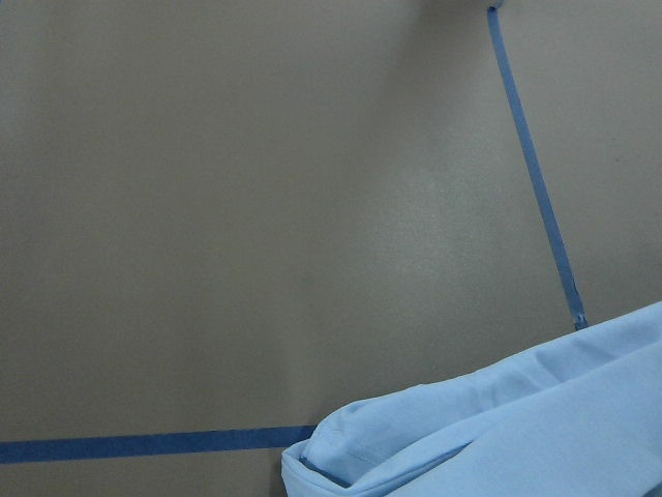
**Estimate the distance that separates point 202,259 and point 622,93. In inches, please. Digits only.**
14.6

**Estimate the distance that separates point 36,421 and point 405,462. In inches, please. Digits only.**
7.5

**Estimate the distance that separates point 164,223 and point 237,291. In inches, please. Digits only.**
2.5

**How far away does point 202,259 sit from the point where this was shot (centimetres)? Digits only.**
29.3

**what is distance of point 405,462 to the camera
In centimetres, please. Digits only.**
24.7

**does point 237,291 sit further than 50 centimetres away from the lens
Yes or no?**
no

